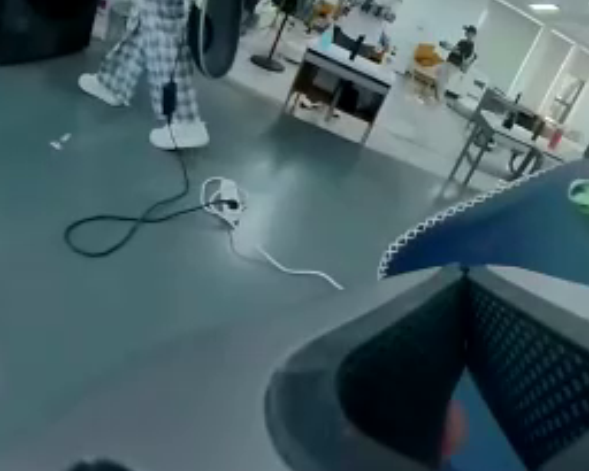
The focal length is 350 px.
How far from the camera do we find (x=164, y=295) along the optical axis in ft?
3.315

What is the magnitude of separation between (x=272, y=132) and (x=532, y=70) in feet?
15.509

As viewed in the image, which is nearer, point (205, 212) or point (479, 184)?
point (205, 212)

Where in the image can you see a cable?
(164,221)

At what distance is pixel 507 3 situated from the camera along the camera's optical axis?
12.460 ft

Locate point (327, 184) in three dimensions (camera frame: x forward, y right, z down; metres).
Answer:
(1.686, 0.149, -0.232)

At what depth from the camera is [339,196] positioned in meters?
1.634

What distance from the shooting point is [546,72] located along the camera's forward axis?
410.2 centimetres

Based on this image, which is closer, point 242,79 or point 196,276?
point 196,276

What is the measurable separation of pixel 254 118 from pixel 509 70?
4.819 meters

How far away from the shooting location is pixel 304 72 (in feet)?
6.913

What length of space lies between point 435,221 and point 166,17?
134.3 cm

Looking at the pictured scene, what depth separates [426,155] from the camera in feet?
9.741

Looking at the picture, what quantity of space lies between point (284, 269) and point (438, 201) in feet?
3.601

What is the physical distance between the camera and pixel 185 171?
1431 mm

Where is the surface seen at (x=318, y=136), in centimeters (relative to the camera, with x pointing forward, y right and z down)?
(208.3, 12.3, -57.5)

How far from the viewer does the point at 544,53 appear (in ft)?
12.837

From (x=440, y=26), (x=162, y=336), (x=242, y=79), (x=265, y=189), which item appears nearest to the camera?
(x=162, y=336)

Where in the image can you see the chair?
(507, 240)
